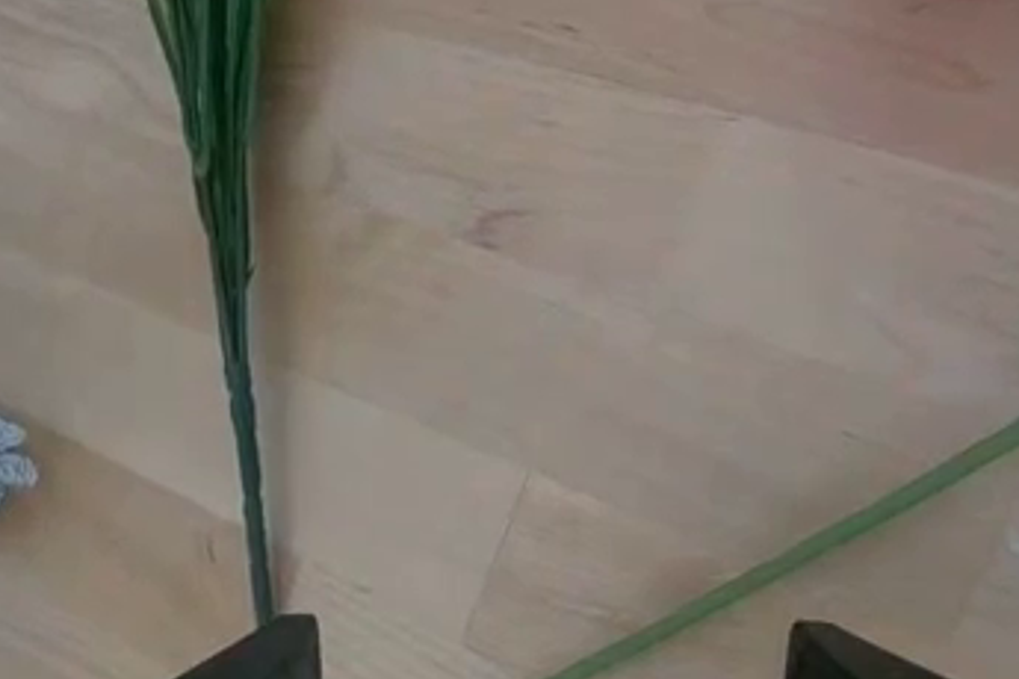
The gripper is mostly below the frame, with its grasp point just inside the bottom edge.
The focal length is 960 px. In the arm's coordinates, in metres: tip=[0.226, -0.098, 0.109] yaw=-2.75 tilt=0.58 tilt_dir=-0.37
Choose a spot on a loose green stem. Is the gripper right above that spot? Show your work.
Loose green stem: at (819, 541)
Where the gripper would land: (742, 583)
Gap right in the image ≈ 0.017 m
Gap up in the image ≈ 0.009 m
Image right, in the arm's axes = (cos(yaw), sin(yaw)) = (cos(-2.75), sin(-2.75)) = (-0.924, -0.382)
Image up, in the arm's axes = (-sin(yaw), cos(yaw)) = (0.382, -0.924)
Move = gap right * image right + gap up * image up = 0.017 * (-0.924, -0.382) + 0.009 * (0.382, -0.924) = (-0.012, -0.015) m
Target = tip + move = (0.226, -0.098) + (-0.012, -0.015) = (0.214, -0.113) m
Distance to move = sqrt((-0.012)^2 + (-0.015)^2) = 0.019 m
Lined up (within 0.02 m)? 0.019 < 0.02, so yes
